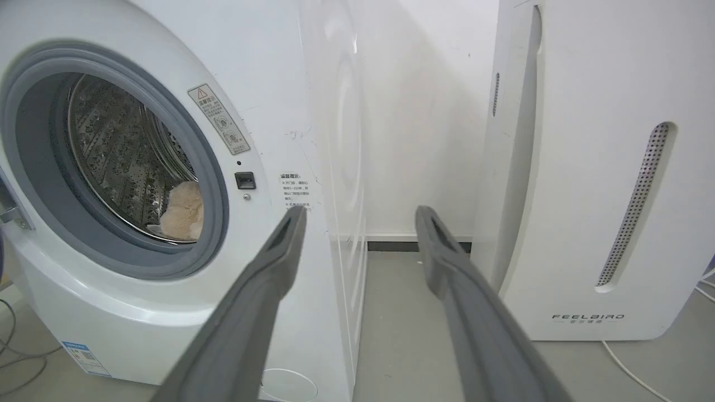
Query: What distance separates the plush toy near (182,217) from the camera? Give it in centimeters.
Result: 53 centimeters.
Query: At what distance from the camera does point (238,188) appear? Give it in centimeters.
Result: 33 centimeters.
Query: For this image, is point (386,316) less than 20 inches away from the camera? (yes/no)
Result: No.
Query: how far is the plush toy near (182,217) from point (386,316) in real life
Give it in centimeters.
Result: 54 centimeters.
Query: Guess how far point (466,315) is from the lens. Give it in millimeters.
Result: 69 millimeters.
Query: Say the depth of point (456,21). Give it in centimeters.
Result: 64 centimeters.
